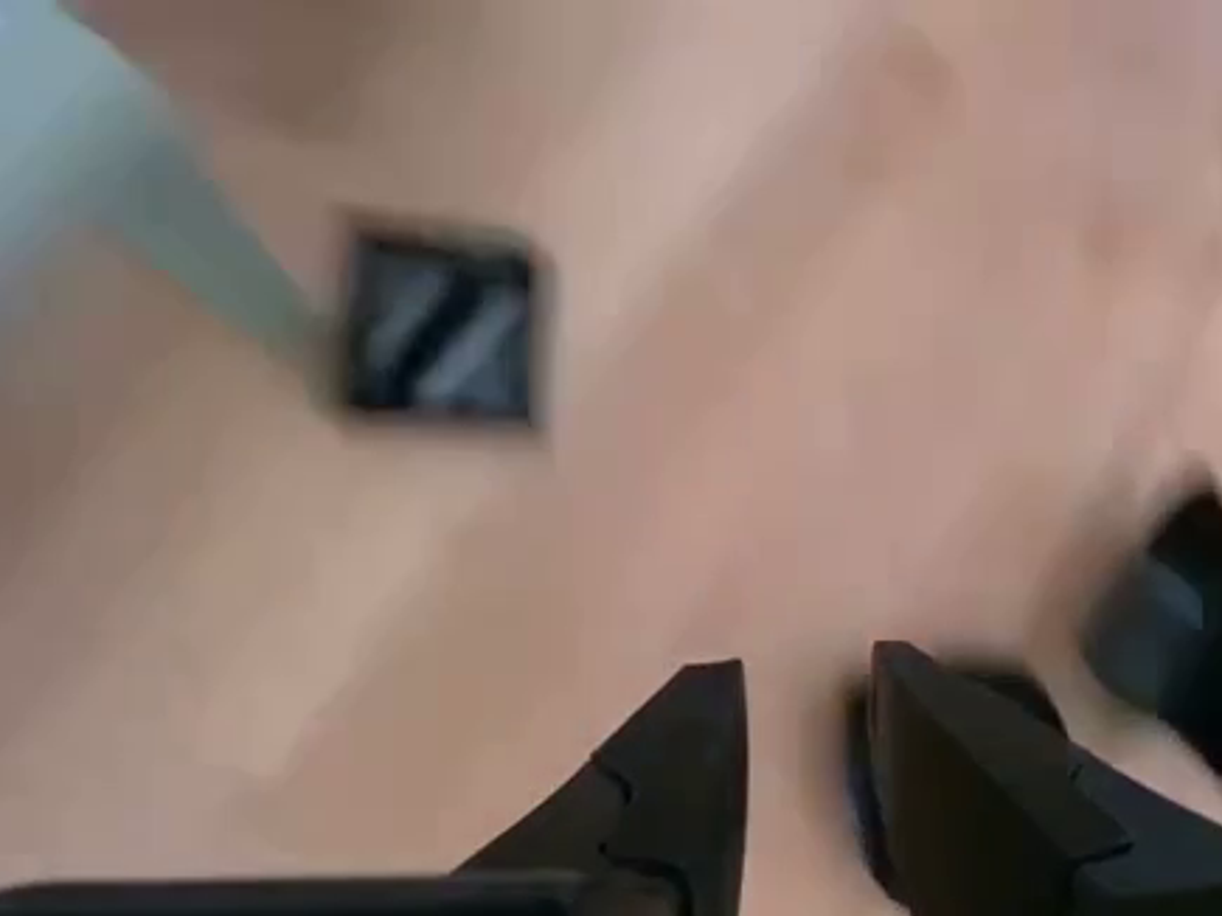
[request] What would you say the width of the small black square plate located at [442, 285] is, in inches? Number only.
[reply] 2.3
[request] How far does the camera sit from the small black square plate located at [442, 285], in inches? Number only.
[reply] 11.4
